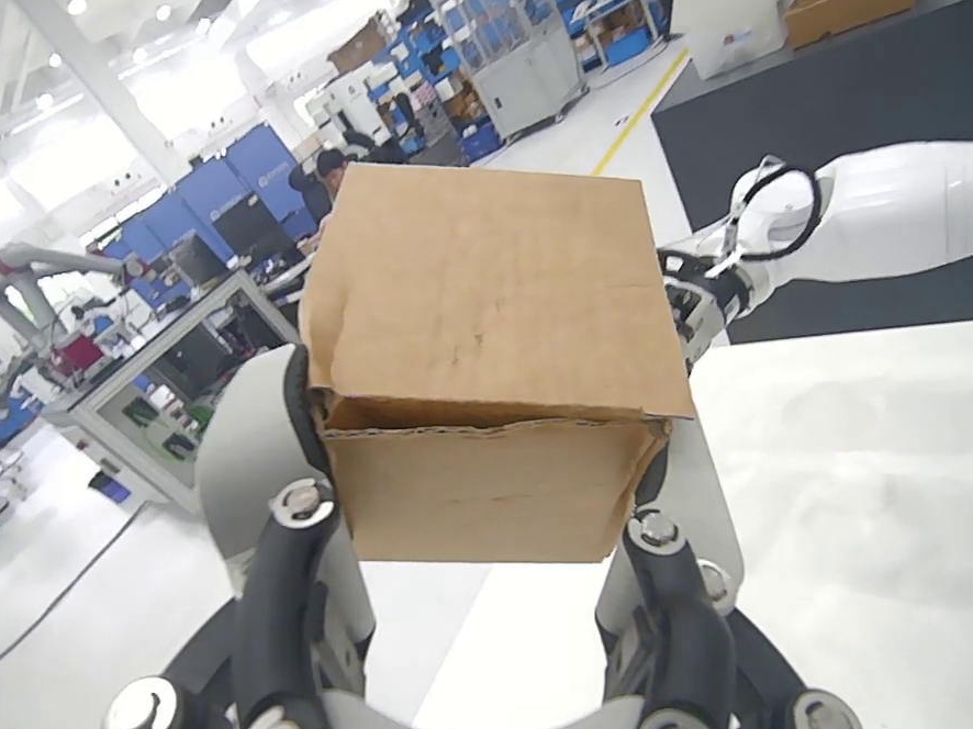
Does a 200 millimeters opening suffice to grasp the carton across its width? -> Yep
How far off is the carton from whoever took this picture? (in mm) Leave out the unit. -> 104
